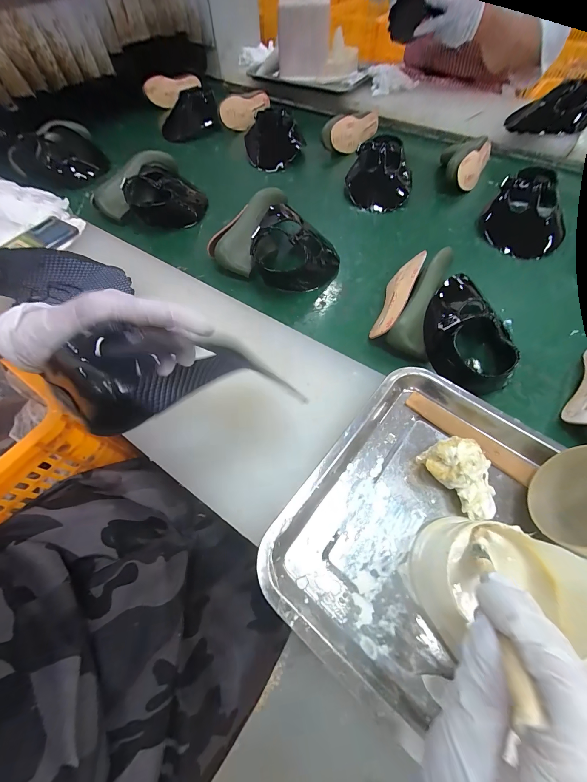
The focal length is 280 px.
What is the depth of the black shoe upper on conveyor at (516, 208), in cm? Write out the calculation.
Endpoints: (528, 167), (527, 260)
Real size ≈ 17.5 cm
Size in the image = √((528 − 527)² + (260 − 167)²) = 93 px
Distance = focal length × real size ÷ size in the image = 280 × 17.5 ÷ 93 = 52.7 cm
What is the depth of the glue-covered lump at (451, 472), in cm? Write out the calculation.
Endpoints: (428, 447), (493, 518)
Real size ≈ 9.4 cm
Size in the image = √((493 − 428)² + (518 − 447)²) = 96 px
Distance = focal length × real size ÷ size in the image = 280 × 9.4 ÷ 96 = 27.4 cm
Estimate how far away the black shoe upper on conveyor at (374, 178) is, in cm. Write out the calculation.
Endpoints: (377, 135), (378, 213)
Real size ≈ 17.0 cm
Size in the image = √((378 − 377)² + (213 − 135)²) = 78 px
Distance = focal length × real size ÷ size in the image = 280 × 17.0 ÷ 78 = 61.0 cm
